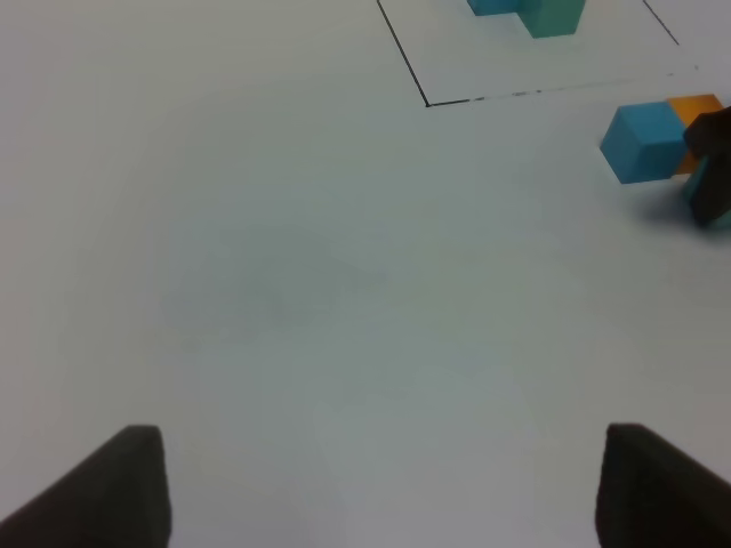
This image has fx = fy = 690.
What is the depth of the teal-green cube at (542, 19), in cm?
57.1
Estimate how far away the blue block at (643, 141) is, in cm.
47.2
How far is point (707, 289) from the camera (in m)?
0.437
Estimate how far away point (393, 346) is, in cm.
39.4
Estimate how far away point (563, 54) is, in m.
0.583
